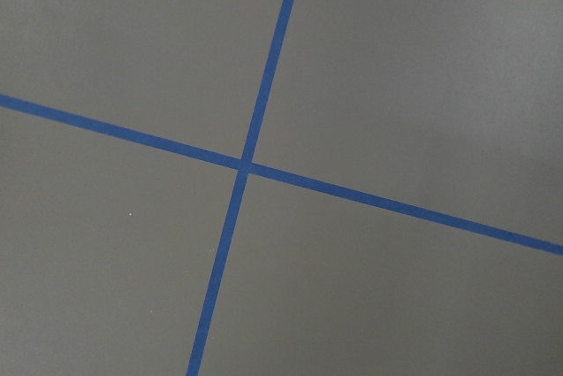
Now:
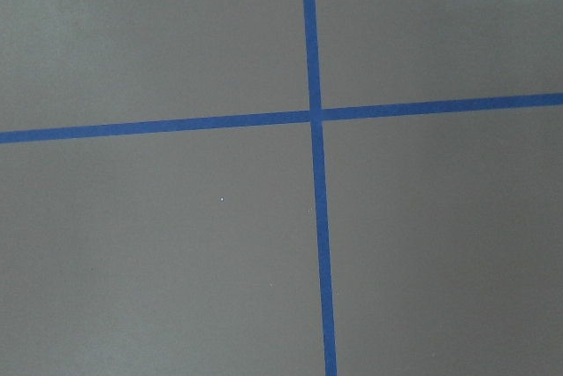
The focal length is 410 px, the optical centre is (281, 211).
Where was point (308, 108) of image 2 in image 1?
[239, 157]
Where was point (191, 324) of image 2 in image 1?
[55, 327]
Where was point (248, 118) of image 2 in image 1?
[182, 147]
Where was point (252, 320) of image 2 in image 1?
[119, 340]
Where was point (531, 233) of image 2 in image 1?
[397, 329]
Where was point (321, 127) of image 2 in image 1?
[246, 178]
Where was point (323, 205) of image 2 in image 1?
[225, 249]
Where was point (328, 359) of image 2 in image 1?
out of view
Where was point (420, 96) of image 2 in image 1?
[339, 181]
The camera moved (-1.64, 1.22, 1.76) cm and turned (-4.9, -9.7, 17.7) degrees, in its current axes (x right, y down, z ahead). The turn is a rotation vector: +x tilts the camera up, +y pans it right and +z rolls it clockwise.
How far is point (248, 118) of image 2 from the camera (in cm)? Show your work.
Match in image 1: (182, 147)
Lens distortion: small
With the camera's turn undone = (182, 147) rotated by (4.9, 9.7, -17.7) degrees = (232, 136)
Shift in y = 136 - 118 = 18 px
Pixels from centre = 136 - 211 = -75 px
Depth = (focal length * move down - pixels from centre * move ahead) / shift = (410 * 1.22 - (-75) * 1.76) / 18 = (500.2 - (-132)) / 18 = 632.2 / 18 = 35.1 cm
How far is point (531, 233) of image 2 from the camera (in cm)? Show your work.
Match in image 1: (397, 329)
Lens distortion: small
With the camera's turn undone = (397, 329) rotated by (4.9, 9.7, -17.7) degrees = (500, 246)
Shift in x = 500 - 531 = -31 px
Pixels from centre = 500 - 281 = 219 px
Depth = (focal length * move right - pixels from centre * move ahead) / shift = (410 * (-1.64) - 219 * 1.76) / (-31) = (-672.4 - 385.44) / (-31) = -1057.84 / (-31) = 34.1 cm
